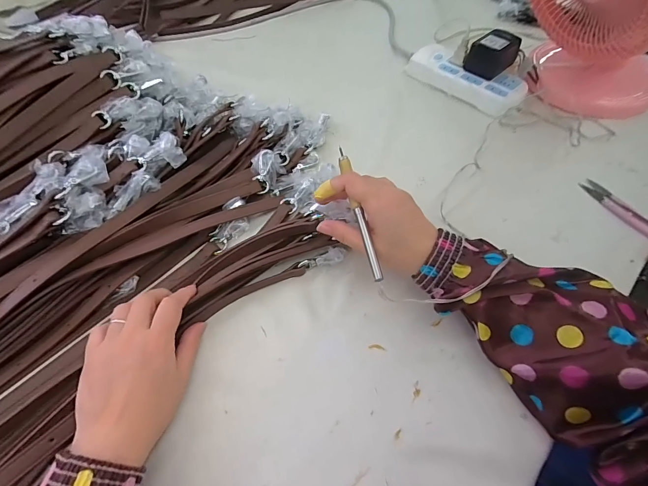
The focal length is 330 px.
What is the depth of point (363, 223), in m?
0.307
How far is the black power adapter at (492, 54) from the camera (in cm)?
51.5
